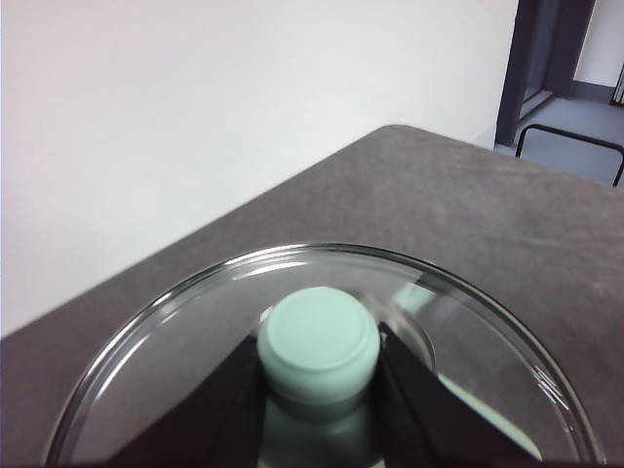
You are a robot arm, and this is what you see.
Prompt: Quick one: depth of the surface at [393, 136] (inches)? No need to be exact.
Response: ~38 in

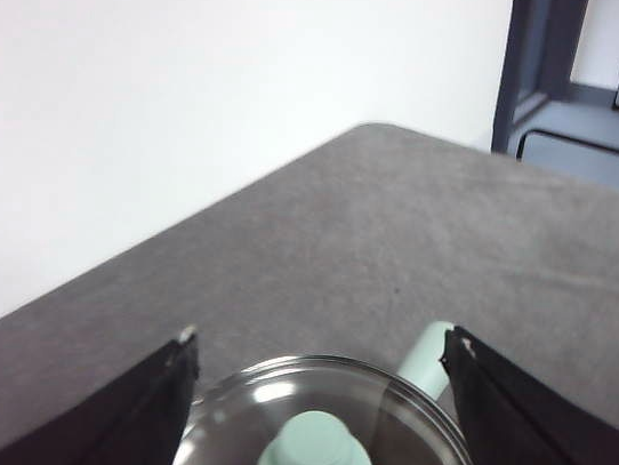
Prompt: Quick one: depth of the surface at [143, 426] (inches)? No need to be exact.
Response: ~4 in

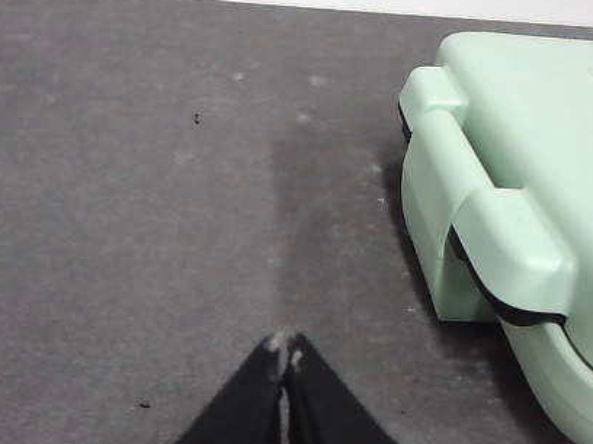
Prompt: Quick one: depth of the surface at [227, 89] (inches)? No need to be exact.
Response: ~19 in

